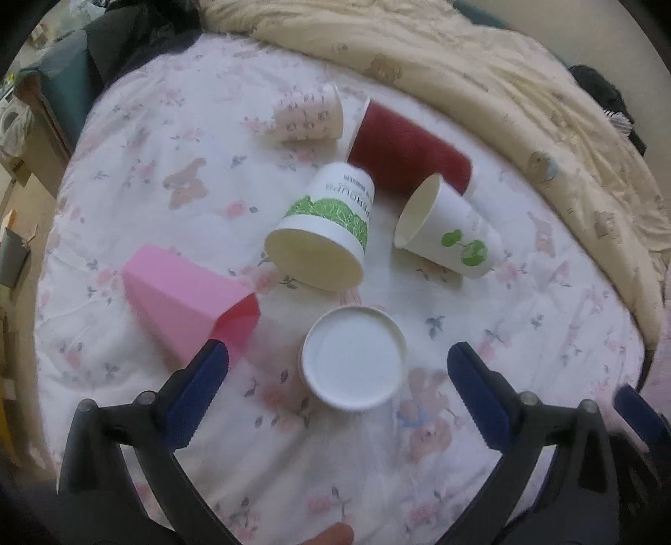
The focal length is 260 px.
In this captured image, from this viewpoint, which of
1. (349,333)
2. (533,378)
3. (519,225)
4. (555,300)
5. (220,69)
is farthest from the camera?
(220,69)

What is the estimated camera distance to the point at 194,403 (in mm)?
73

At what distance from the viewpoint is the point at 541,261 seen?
239 mm

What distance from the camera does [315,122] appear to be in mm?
240

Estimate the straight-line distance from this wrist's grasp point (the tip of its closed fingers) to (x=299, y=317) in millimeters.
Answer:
68

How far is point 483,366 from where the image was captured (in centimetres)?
8.4

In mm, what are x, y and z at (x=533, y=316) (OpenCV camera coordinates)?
(208, 50, 213)

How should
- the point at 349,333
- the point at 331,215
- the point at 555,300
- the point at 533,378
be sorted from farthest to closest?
the point at 555,300 → the point at 533,378 → the point at 331,215 → the point at 349,333

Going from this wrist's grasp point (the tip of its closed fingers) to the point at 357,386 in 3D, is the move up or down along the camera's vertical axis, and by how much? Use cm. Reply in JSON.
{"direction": "down", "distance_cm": 2.2}

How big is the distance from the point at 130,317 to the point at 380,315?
0.645ft

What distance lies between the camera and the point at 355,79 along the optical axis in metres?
0.35

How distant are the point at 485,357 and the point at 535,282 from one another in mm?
115

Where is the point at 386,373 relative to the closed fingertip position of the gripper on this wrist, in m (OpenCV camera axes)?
(0.024, 0.017, -0.012)

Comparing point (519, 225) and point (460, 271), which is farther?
point (519, 225)

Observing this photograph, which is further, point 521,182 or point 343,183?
point 521,182

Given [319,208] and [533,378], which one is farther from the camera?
[533,378]

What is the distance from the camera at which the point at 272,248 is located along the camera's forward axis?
0.17m

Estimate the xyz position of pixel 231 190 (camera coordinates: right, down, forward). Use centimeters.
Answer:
(-10.4, -7.7, 23.0)

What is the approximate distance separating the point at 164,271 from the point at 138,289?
2.3cm

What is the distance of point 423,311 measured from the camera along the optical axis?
0.21m

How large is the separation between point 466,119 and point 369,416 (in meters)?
0.40

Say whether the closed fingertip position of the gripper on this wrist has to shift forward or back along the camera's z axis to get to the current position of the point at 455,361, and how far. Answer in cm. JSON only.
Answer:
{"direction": "back", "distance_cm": 3.1}

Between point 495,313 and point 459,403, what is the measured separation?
0.307 ft

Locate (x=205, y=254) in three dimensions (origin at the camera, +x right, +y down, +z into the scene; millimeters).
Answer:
(-113, -13, 200)

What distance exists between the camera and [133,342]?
0.15 m

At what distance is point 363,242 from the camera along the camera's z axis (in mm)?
171

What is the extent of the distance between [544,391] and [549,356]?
38 millimetres
